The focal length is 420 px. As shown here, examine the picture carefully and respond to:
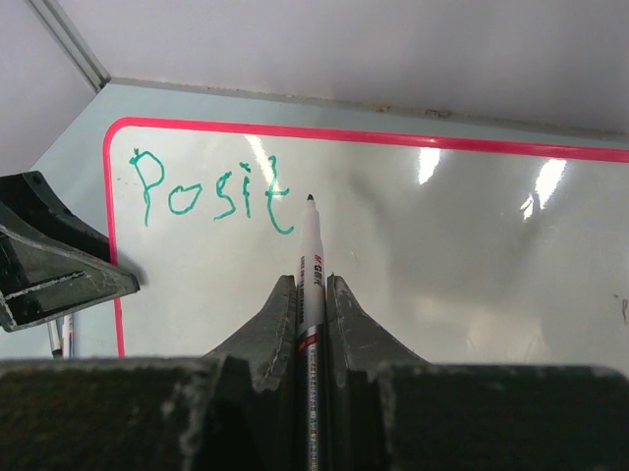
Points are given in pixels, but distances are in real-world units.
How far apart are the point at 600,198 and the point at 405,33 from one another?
0.376 m

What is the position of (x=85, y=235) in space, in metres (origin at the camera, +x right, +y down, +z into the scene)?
(-0.171, 0.000, 0.313)

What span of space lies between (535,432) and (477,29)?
0.518 meters

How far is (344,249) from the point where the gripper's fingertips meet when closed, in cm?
9.4

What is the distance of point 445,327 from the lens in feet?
0.763

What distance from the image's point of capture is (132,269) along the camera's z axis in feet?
0.987

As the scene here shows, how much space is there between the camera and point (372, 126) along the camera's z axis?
0.571m

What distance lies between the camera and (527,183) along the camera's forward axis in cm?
20.2

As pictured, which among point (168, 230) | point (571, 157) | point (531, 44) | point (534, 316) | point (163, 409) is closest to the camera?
point (163, 409)

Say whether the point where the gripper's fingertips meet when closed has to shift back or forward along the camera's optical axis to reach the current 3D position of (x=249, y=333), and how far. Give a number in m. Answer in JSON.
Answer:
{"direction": "back", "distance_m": 0.057}

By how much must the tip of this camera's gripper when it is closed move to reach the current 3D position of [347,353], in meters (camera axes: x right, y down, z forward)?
(0.006, 0.004, -0.071)

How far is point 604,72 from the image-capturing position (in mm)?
444

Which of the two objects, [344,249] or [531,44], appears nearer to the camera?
[344,249]

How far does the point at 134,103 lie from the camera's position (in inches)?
28.03

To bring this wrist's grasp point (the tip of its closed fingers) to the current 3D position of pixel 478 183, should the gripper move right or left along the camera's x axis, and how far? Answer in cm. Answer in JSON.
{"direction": "right", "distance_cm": 8.1}

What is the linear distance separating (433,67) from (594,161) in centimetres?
37.1

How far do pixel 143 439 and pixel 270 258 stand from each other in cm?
22.9

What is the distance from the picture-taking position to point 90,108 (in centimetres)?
72.7

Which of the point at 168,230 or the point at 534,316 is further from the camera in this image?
the point at 168,230

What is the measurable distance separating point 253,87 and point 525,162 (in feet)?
1.790

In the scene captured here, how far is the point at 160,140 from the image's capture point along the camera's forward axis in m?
0.265

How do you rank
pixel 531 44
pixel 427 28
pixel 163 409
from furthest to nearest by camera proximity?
pixel 427 28
pixel 531 44
pixel 163 409

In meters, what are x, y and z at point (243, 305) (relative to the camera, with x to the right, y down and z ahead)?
(-0.046, 0.046, 0.275)

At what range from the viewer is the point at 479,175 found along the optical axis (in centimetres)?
20.8

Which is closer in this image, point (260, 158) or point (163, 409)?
point (163, 409)

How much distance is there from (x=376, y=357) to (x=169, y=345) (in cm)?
26.3

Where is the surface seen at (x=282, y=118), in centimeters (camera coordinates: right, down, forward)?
(-4.7, -17.1, 61.5)
